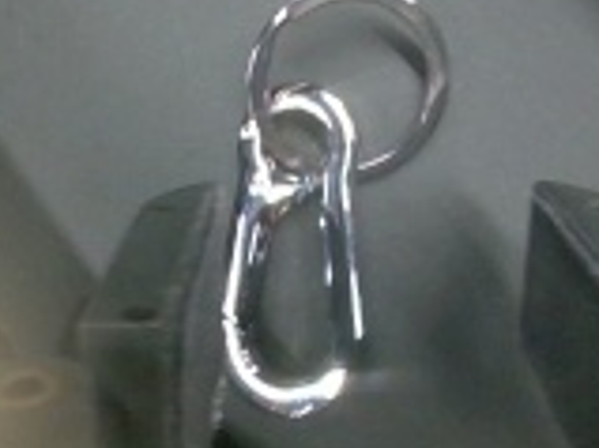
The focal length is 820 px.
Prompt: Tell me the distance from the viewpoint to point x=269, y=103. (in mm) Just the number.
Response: 130

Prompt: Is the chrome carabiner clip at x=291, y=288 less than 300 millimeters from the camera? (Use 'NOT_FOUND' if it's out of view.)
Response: Yep

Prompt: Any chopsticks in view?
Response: Nope

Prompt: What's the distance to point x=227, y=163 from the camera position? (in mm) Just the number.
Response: 130

